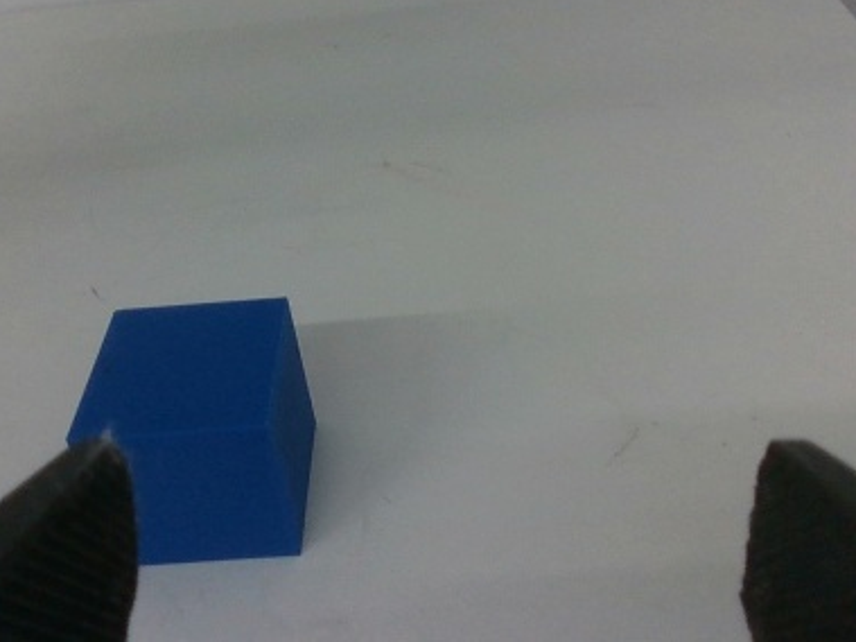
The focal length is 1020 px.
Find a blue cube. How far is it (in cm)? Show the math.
Location: (197, 394)
Opposite edges: (183, 305), (200, 560)
Size in pixels = √((200 − 183)² + (560 − 305)²) = 256 px
Real size ≈ 6.9 cm
Distance from the camera = focal length × real size / size in pixels = 1020 × 6.9 / 256 = 27.5 cm
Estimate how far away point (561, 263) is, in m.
0.370
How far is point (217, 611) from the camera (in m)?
0.266
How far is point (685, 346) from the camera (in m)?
0.325
